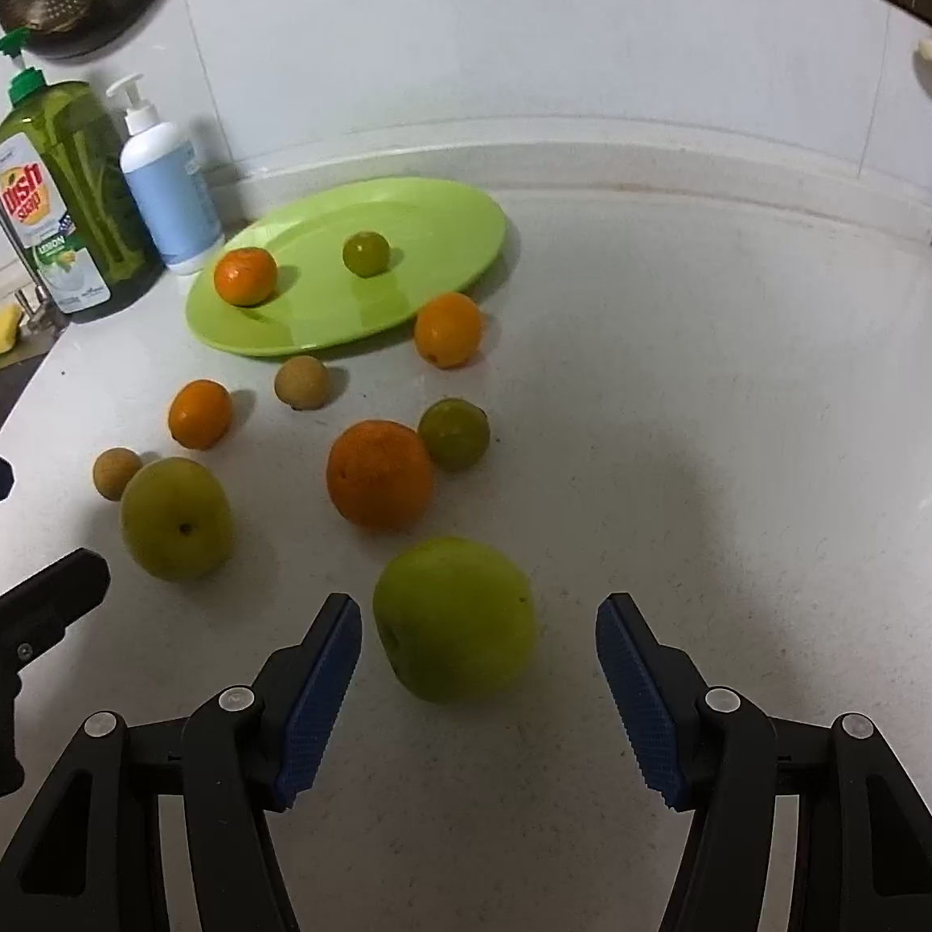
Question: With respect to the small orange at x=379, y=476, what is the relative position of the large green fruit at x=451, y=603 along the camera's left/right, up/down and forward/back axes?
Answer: right: 27 millimeters / down: 32 millimeters / back: 42 millimeters

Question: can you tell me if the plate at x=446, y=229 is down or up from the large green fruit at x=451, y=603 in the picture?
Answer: up

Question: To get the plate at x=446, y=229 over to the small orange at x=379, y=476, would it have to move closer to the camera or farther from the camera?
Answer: closer

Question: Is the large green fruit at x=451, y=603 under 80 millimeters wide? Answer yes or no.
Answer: yes

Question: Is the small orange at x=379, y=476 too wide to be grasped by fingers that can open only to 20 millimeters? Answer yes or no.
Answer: yes

